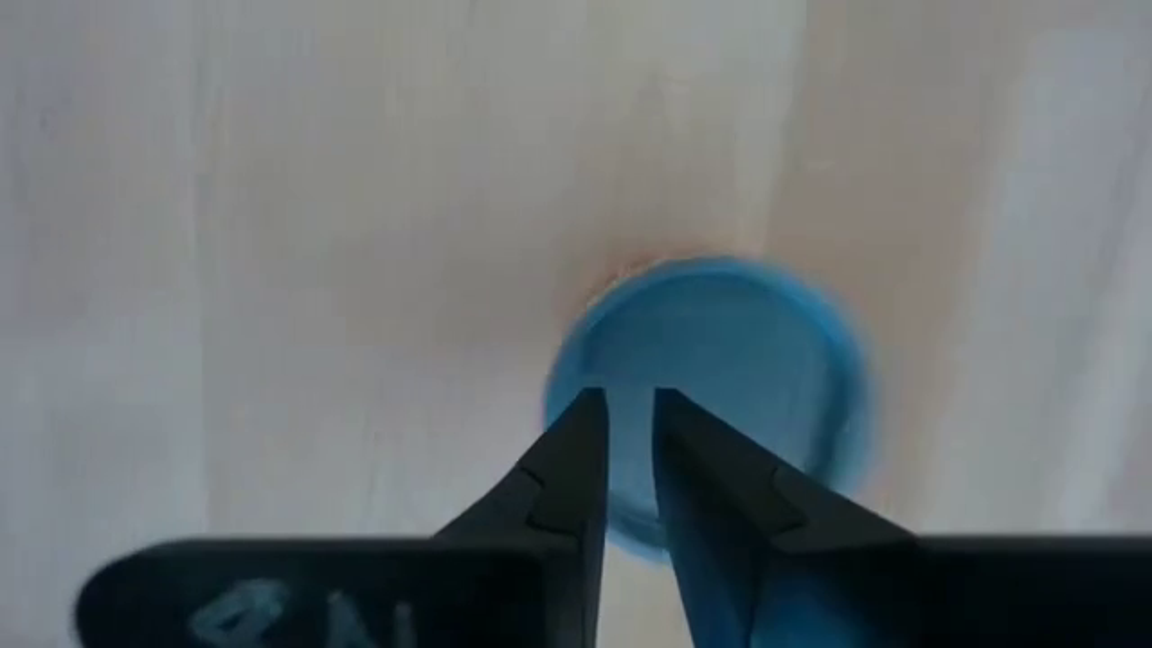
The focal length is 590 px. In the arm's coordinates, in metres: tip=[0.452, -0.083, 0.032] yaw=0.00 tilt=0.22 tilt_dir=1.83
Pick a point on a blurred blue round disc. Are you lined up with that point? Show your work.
Blurred blue round disc: pixel (722, 389)
Where the gripper would land: (628, 377)
Gap right in the picture ≈ 0.022 m
Gap up in the picture ≈ -0.002 m
Picture right, in the arm's axes = (cos(yaw), sin(yaw)) = (cos(0.00), sin(0.00)) = (1.000, 0.000)
Picture up, in the arm's axes = (-sin(yaw), cos(yaw)) = (0.000, 1.000)
Move = gap right × picture right + gap up × picture up = 0.022 × (1.000, 0.000) + (-0.002) × (0.000, 1.000) = (0.022, -0.002) m
Target = tip + move = (0.452, -0.083) + (0.022, -0.002) = (0.474, -0.085) m
Distance to move = √(0.022² + (-0.002)²) = 0.022 m
Lined up (within 0.02 m)? 0.022 ≥ 0.02, so no
